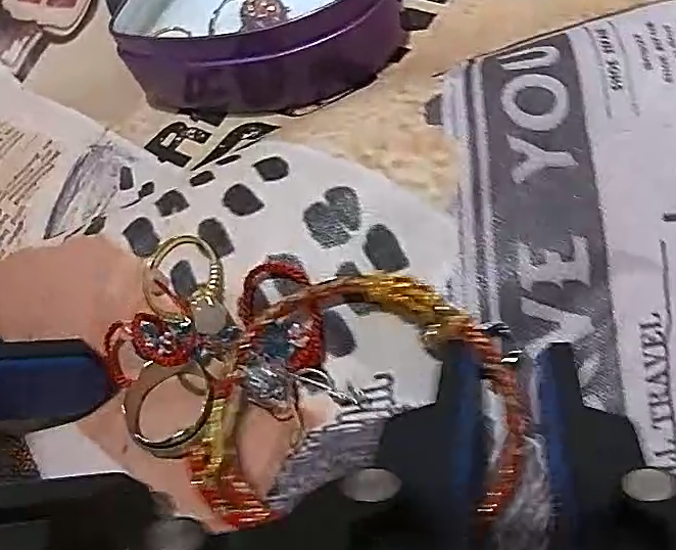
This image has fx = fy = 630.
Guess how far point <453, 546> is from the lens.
About 0.075 m

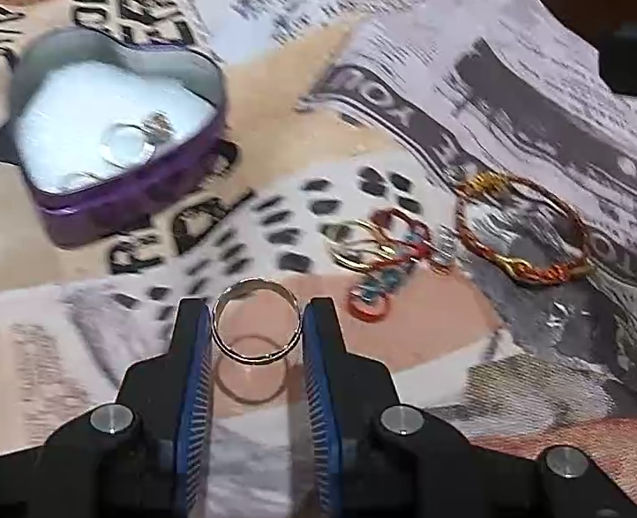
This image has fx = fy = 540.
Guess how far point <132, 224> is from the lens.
About 0.218 m

